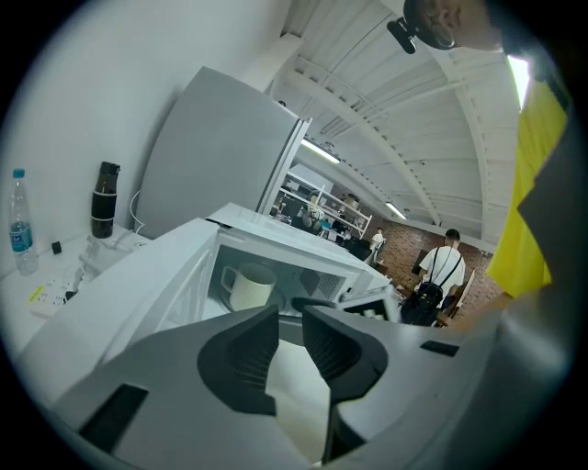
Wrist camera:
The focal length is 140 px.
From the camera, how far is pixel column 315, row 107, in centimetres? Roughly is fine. 195 centimetres
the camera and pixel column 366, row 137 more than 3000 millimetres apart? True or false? false
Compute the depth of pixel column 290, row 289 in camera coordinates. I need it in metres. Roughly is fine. 0.48 metres
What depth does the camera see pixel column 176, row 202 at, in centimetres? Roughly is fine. 45 centimetres
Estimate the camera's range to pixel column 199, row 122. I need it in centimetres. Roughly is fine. 38 centimetres
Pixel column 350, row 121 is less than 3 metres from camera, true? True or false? true
